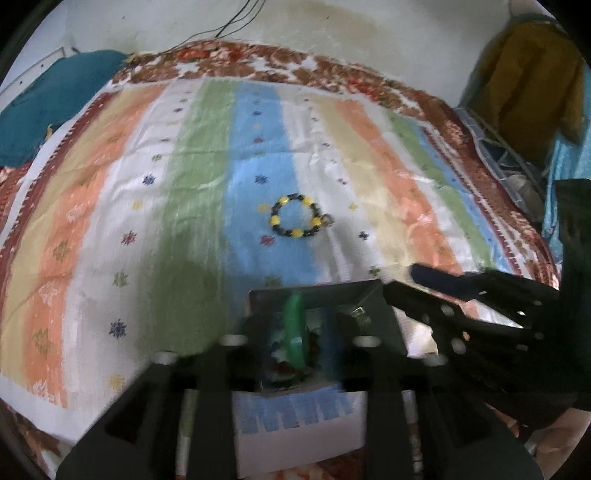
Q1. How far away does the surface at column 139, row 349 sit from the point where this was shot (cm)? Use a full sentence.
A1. The distance between the lens and the surface at column 139, row 349 is 17.0 centimetres.

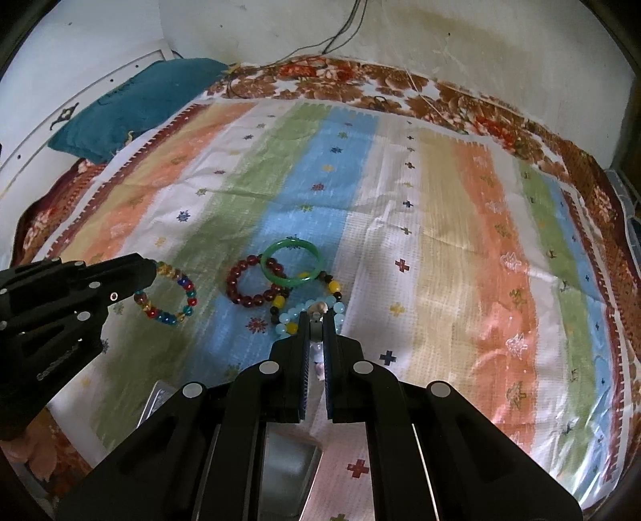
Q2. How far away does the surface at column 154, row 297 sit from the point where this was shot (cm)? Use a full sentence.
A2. The distance between the lens and the surface at column 154, row 297 is 25.4 centimetres.

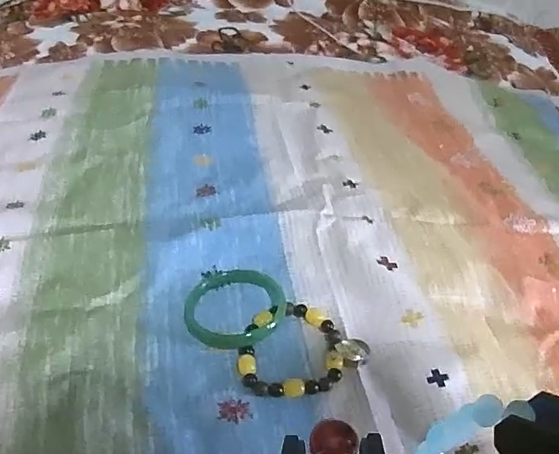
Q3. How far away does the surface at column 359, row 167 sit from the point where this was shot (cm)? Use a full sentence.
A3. The distance between the lens and the surface at column 359, row 167 is 51.5 centimetres.

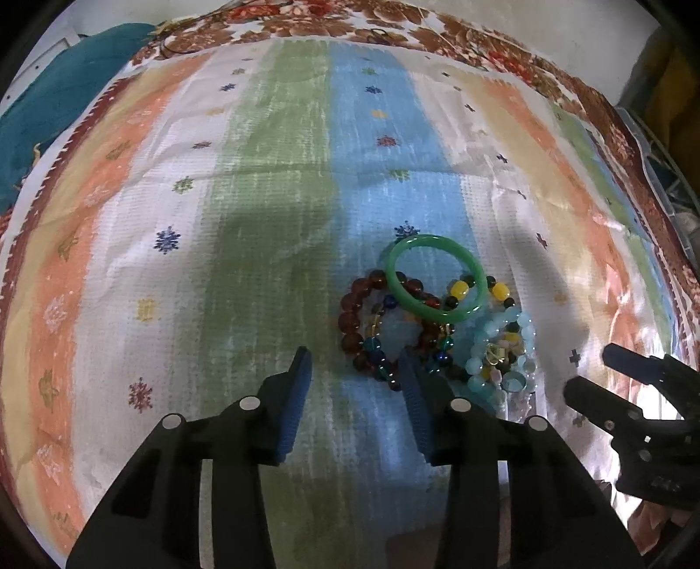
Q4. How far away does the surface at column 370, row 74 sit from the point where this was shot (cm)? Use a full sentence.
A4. The distance between the lens and the surface at column 370, row 74 is 29.4 centimetres.

